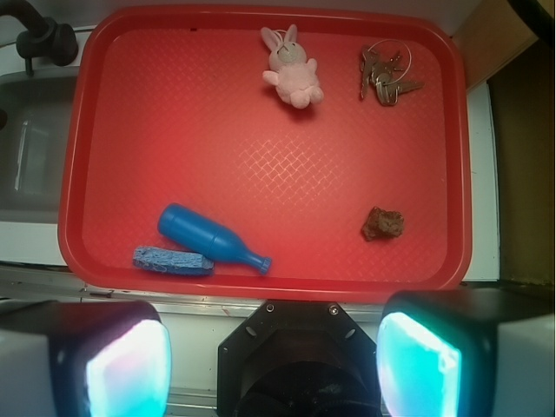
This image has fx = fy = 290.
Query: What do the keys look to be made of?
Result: Metal
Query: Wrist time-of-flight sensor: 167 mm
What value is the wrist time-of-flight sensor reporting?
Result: The wrist time-of-flight sensor is reporting 167 mm.
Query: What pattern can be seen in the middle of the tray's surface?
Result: A fine crosshatched diamond pattern
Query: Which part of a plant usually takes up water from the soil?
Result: The roots
Query: Could you figure out which of the rock at pixel (x=382, y=222) and the spot at pixel (x=367, y=39) is farther away?
Result: the spot at pixel (x=367, y=39)
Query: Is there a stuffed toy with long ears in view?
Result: Yes, there is a small stuffed toy with long ears.
